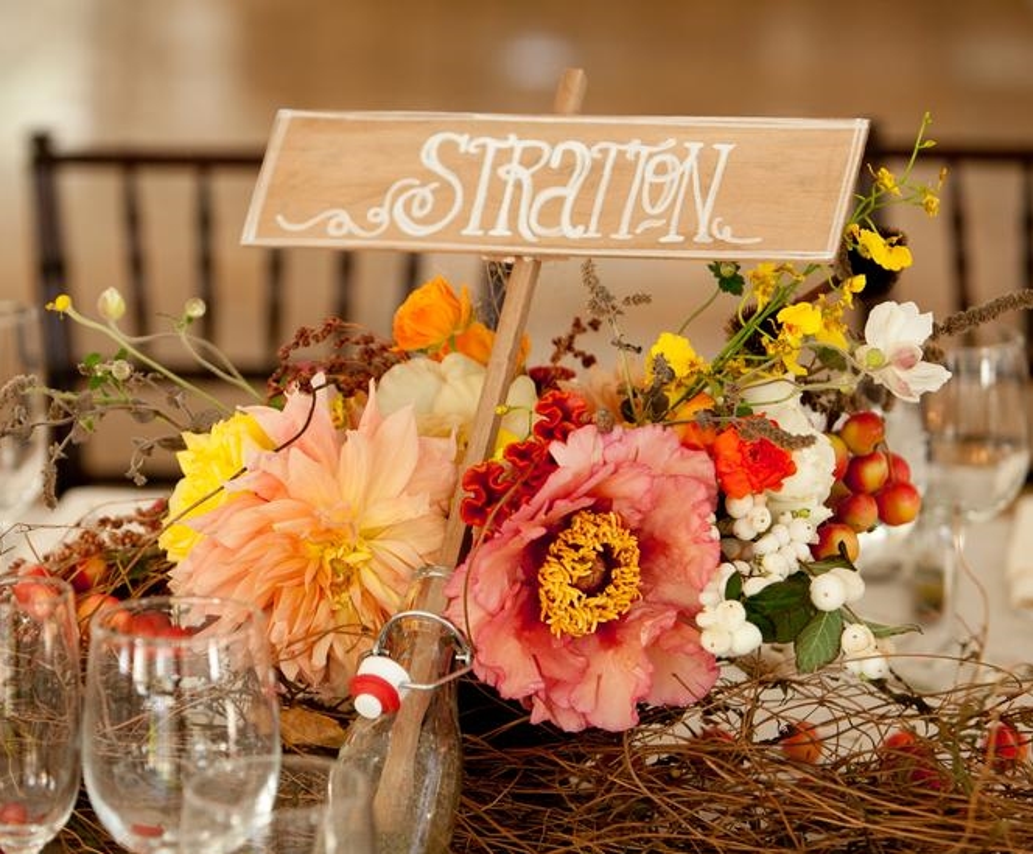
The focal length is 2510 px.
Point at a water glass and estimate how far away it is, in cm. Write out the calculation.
Position in the image: (170, 707)
Opposite edges: (117, 840), (217, 601)
Size in pixels = sqrt((217 - 117)^2 + (840 - 601)^2) = 259 px
Real size ≈ 10.8 cm
Depth = focal length * real size / size in pixels = 2510 * 10.8 / 259 = 104.7 cm
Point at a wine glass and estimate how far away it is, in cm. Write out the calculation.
Position in the image: (976, 441)
Opposite edges: (951, 640), (994, 325)
Size in pixels = sqrt((994 - 951)^2 + (640 - 325)^2) = 318 px
Real size ≈ 21.9 cm
Depth = focal length * real size / size in pixels = 2510 * 21.9 / 318 = 172.9 cm
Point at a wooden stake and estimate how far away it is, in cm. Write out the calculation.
Position in the image: (455, 529)
Opposite edges: (386, 828), (579, 69)
Size in pixels = sqrt((579 - 386)^2 + (828 - 69)^2) = 783 px
Real size ≈ 37.9 cm
Depth = focal length * real size / size in pixels = 2510 * 37.9 / 783 = 121.5 cm
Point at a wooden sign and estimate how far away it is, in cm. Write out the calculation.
Position in the image: (557, 185)
Opposite edges: (259, 181), (851, 185)
Size in pixels = sqrt((851 - 259)^2 + (185 - 181)^2) = 592 px
Real size ≈ 29.0 cm
Depth = focal length * real size / size in pixels = 2510 * 29.0 / 592 = 123.0 cm
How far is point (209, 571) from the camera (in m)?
1.206
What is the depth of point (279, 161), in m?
1.259
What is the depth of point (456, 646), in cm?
115.6
